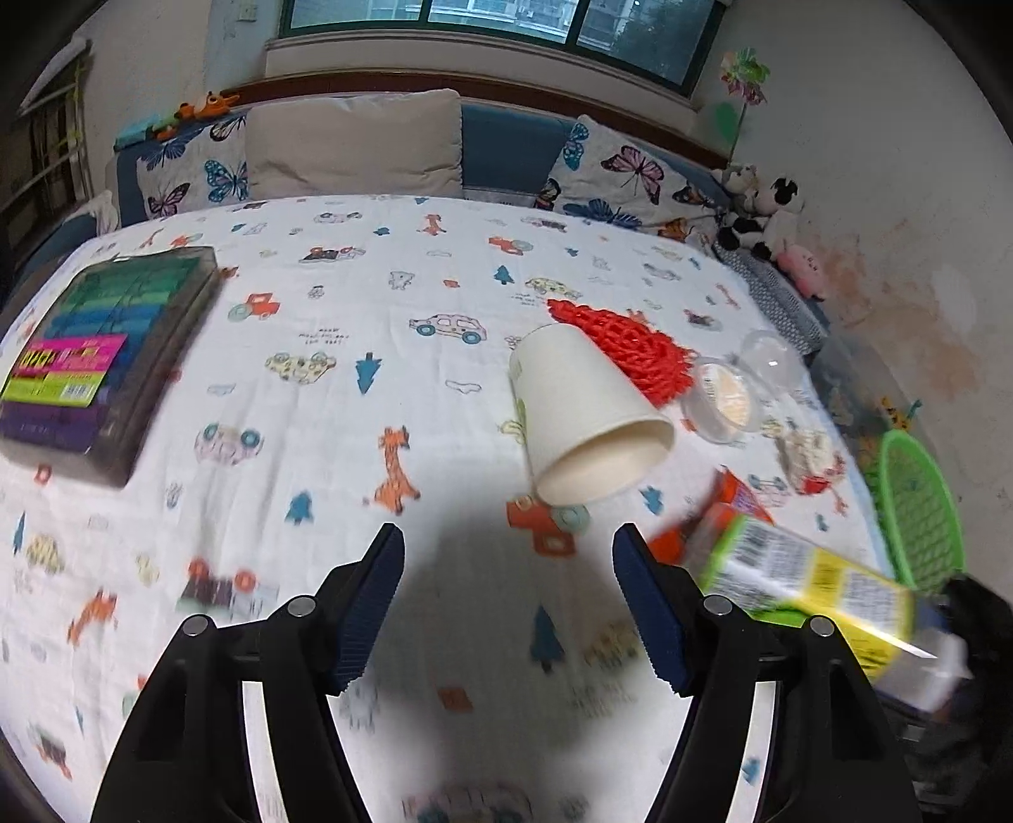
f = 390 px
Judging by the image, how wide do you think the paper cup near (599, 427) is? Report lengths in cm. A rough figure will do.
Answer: 6 cm
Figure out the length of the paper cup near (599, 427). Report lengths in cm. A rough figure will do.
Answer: 10 cm
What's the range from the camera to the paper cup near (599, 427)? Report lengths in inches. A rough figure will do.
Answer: 6 in
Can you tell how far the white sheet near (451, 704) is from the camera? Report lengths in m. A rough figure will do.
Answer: 0.14 m
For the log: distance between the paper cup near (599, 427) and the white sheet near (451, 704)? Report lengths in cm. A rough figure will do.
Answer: 14 cm
